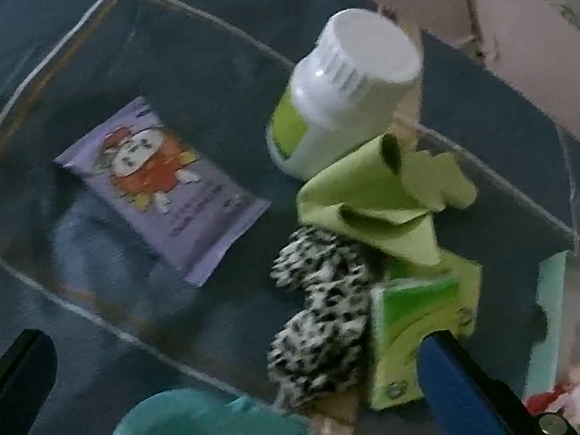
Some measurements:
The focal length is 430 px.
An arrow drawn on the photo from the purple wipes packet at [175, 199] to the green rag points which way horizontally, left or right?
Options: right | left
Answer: right
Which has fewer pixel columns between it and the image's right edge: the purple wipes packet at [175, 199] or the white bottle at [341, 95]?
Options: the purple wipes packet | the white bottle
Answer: the white bottle
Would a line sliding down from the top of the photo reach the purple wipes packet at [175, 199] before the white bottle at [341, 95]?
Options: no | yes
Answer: no
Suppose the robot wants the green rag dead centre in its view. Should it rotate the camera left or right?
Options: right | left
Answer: right
